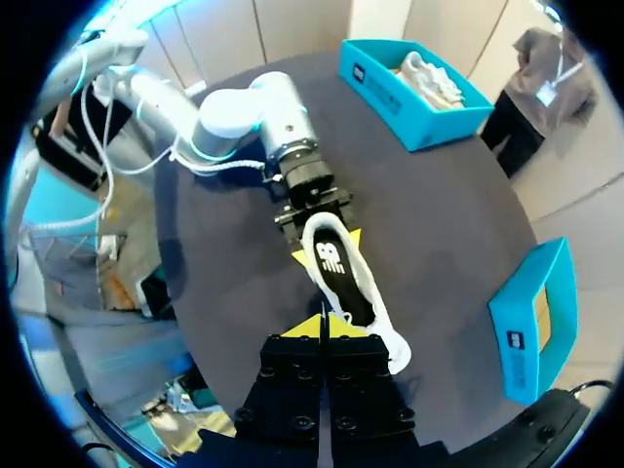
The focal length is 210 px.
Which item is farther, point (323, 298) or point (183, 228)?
point (183, 228)

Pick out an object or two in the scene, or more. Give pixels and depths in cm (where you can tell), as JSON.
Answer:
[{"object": "blue shoebox", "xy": [516, 336]}, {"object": "dark insole", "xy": [337, 276], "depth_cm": 32.7}]

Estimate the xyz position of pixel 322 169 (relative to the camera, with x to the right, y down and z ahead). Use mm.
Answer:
(-5, -100, 277)

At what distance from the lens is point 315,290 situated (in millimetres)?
362

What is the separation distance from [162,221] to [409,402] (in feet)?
2.300

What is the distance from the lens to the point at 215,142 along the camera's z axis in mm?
272

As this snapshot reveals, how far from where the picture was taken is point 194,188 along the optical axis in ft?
1.333

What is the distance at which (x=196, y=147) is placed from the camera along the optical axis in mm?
281

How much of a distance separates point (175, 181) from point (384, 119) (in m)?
0.567

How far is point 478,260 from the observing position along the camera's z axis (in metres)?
0.378

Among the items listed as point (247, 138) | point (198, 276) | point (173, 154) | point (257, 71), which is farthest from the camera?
point (257, 71)

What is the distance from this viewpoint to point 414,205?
0.404m

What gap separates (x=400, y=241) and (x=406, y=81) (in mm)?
529

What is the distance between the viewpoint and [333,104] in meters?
0.469

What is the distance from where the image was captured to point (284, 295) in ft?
1.176

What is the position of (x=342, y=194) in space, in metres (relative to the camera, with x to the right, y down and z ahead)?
(0.029, -0.076, 0.335)

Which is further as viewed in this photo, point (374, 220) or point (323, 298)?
point (374, 220)

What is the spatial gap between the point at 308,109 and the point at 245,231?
356 mm
